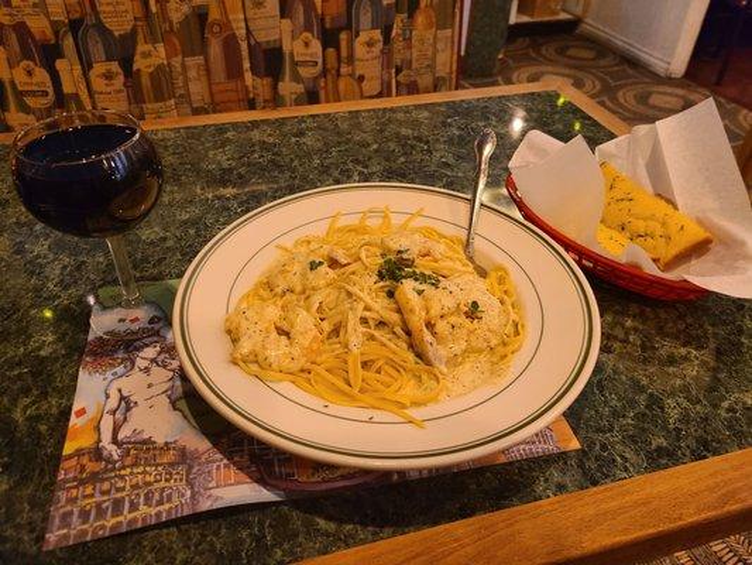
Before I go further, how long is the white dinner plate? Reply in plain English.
From one end to the other, the white dinner plate is roughly 0.276 m.
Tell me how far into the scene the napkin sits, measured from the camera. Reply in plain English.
Looking through the camera, the napkin is about 0.776 m away.
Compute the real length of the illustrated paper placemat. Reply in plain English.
A ruler laid along the illustrated paper placemat would read about 0.323 m.
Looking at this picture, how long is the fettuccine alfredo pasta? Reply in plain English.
Along its longest axis, the fettuccine alfredo pasta measures 0.205 m.
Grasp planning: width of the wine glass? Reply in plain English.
The span of the wine glass from edge to edge is 0.092 m.
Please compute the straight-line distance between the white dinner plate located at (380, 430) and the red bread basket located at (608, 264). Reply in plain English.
The actual distance between the white dinner plate located at (380, 430) and the red bread basket located at (608, 264) is close to 0.250 m.
